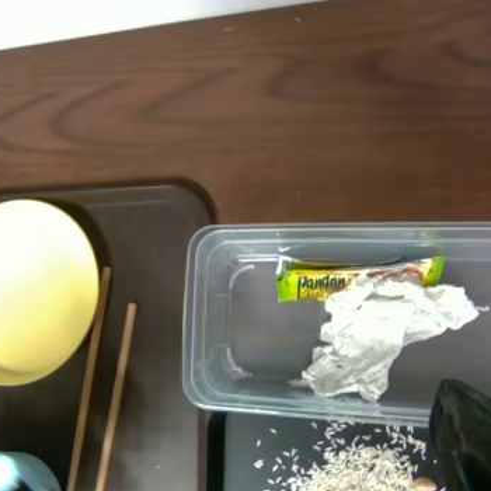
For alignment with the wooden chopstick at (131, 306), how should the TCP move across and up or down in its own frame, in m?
0.071 m to the left and 0.165 m down
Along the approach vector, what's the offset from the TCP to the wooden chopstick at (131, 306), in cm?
approximately 31.2 cm
